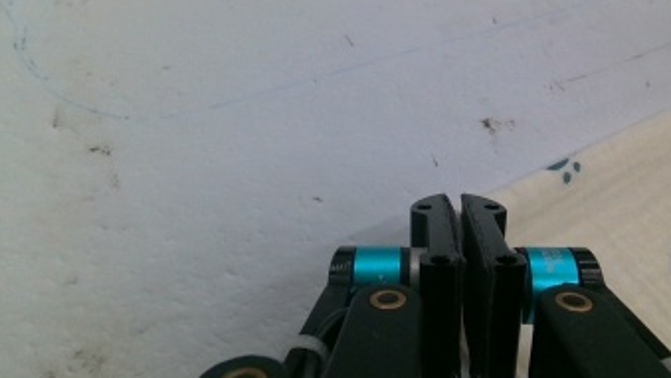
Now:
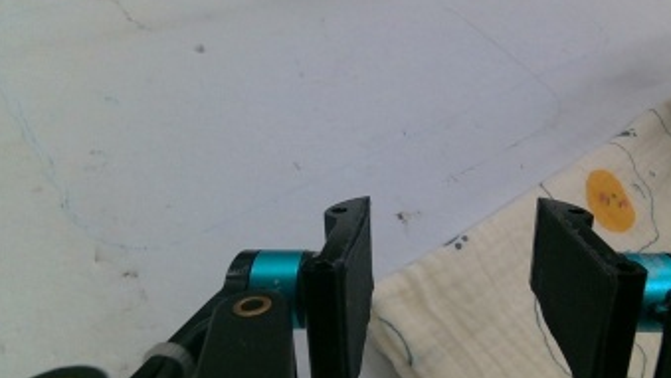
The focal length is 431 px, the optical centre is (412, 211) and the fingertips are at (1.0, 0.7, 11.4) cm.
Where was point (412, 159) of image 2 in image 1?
[505, 54]
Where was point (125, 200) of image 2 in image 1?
[107, 53]
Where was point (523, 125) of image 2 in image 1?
[651, 34]
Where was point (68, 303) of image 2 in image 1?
[3, 178]
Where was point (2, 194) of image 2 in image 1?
out of view
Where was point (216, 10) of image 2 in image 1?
out of view
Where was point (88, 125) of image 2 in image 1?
out of view
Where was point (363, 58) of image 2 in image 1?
out of view
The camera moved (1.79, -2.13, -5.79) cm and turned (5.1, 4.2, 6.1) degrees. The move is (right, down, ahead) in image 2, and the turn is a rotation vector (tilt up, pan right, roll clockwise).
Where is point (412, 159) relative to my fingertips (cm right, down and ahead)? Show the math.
Same point in image 1: (505, 54)
Lens distortion: small
Corrected for the turn = (505, 54) rotated by (-5.1, -4.2, -6.1) degrees = (456, 91)
Disparity in y = 91 - 159 = -68 px
Pixels from centre = 91 - 211 = -120 px
Depth = (focal length * move down - pixels from centre * move ahead) / disparity = (431 * (-2.13) - (-120) * (-5.79)) / (-68) = (-918.03 - 694.8) / (-68) = -1612.83 / (-68) = 23.7 cm
Right of the camera = (x - centre x) * depth / focal length = (412 - 412) * 23.7 / 431 = 0.0 cm
Down from the camera = (y - centre y) * depth / focal length = (159 - 211) * 23.7 / 431 = -2.9 cm
Offset = (right, down, depth) - fingertips = (0.0, -2.9, 23.7) - (1.0, 0.7, 11.4) = (-1.0, -3.6, 12.3) cm
Between the fingers? no
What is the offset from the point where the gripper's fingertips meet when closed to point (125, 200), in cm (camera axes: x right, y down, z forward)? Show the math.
Same point in image 1: (107, 53)
Lens distortion: small
Corrected for the turn = (107, 53) rotated by (-5.1, -4.2, -6.1) degrees = (52, 123)
Disparity in y = 123 - 200 = -77 px
Pixels from centre = 123 - 211 = -88 px
Depth = (focal length * move down - pixels from centre * move ahead) / disparity = (431 * (-2.13) - (-88) * (-5.79)) / (-77) = (-918.03 - 509.52) / (-77) = -1427.55 / (-77) = 18.5 cm
Right of the camera = (x - centre x) * depth / focal length = (125 - 412) * 18.5 / 431 = -12.3 cm
Down from the camera = (y - centre y) * depth / focal length = (200 - 211) * 18.5 / 431 = -0.5 cm
Offset = (right, down, depth) - fingertips = (-12.3, -0.5, 18.5) - (1.0, 0.7, 11.4) = (-13.3, -1.2, 7.1) cm
Between the fingers? no
